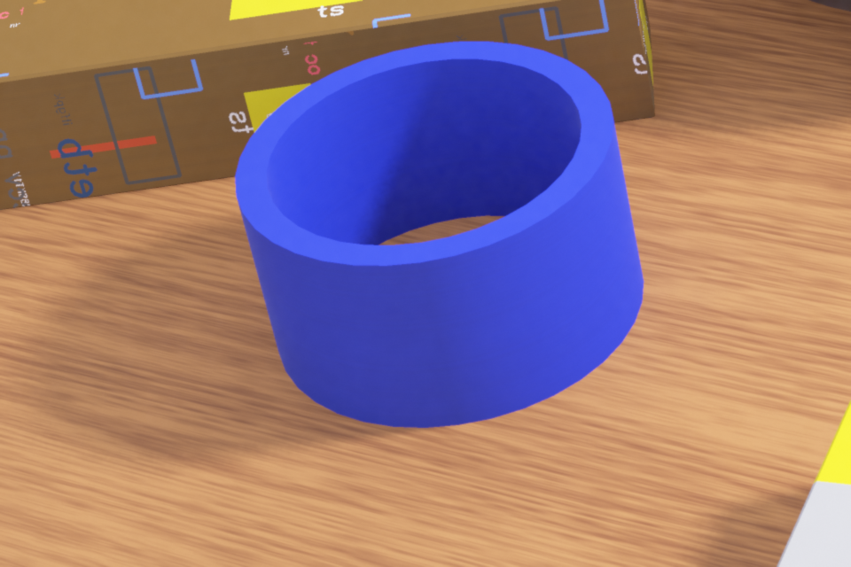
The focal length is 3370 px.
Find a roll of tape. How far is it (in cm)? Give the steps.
Location: (460, 293)
Endpoints: (257, 272), (628, 198)
Size in pixels = √((628 − 257)² + (272 − 198)²) = 378 px
True size ≈ 8.9 cm
Distance = focal length × true size / size in pixels = 3370 × 8.9 / 378 = 79.3 cm
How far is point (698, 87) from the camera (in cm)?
88.3
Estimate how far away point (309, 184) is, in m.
0.828
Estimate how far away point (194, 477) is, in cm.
79.1
